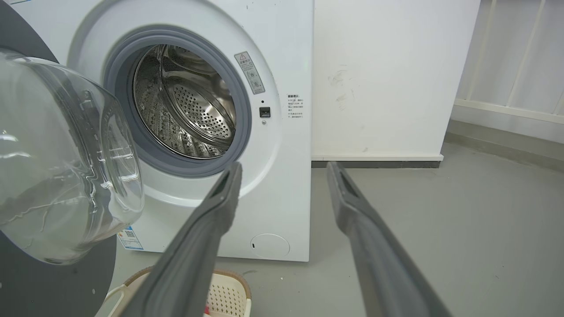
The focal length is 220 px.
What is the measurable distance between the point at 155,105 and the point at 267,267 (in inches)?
27.20

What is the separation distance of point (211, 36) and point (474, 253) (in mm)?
955

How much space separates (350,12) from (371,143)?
1.888ft

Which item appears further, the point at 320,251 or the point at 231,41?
the point at 320,251

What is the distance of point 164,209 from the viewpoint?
0.601 m

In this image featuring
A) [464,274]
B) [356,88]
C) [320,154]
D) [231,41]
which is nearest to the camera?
[231,41]

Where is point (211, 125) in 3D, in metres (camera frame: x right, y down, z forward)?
(-0.284, -0.124, 0.914)

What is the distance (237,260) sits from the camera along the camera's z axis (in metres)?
0.686

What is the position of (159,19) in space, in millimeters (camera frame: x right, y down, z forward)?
(-222, -252, 399)

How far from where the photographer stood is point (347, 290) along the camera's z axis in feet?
1.951

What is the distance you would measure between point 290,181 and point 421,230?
58.0cm

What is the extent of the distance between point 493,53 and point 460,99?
0.298 m

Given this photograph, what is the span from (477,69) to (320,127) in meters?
1.077

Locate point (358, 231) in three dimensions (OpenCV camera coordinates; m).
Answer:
(0.028, 0.027, 0.076)

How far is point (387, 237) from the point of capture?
0.228ft

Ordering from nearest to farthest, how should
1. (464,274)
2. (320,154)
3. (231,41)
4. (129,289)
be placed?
(231,41) → (129,289) → (464,274) → (320,154)

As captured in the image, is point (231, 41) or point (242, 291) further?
point (242, 291)

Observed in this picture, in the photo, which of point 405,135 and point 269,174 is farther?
point 405,135

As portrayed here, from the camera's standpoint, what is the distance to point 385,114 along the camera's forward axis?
1002 mm

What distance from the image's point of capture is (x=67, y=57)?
0.438m

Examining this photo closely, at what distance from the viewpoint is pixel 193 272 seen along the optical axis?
64mm

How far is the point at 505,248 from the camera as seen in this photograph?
26.21 inches

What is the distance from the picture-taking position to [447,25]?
2.685 ft
